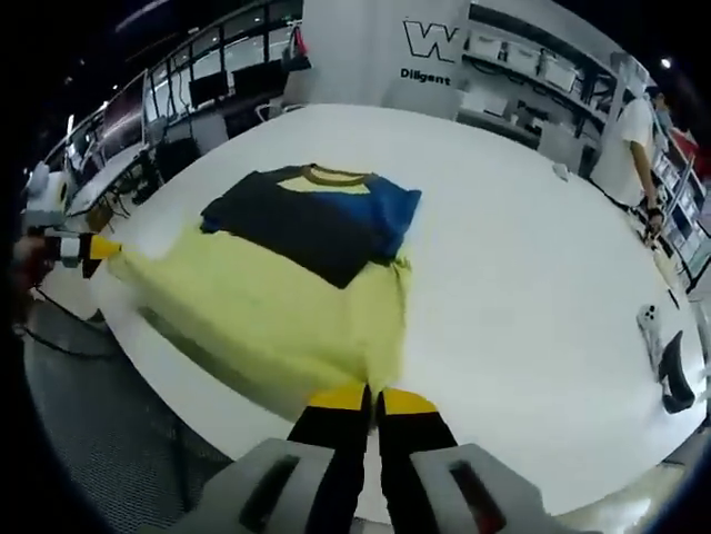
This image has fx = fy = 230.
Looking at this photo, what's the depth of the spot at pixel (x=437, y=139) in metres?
0.595 m from the camera.

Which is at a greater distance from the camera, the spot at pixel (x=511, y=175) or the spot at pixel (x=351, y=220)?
That would be the spot at pixel (x=511, y=175).

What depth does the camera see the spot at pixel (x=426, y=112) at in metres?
Roughly 1.007 m.

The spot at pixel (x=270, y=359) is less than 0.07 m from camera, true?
Nope.

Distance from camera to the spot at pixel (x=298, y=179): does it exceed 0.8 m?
Nope.

